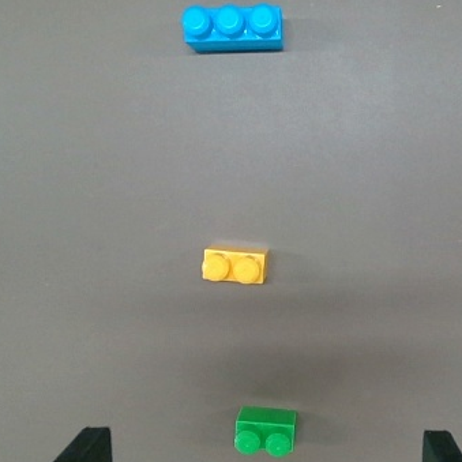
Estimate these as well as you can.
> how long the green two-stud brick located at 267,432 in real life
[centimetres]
6.5 centimetres
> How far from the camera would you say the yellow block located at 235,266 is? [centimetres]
52.8 centimetres
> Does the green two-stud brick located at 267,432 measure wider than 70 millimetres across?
no
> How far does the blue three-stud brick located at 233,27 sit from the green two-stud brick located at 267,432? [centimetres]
41.2 centimetres
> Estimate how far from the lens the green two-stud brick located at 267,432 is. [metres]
0.559 metres
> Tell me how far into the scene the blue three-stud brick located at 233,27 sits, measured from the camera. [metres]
0.505 metres
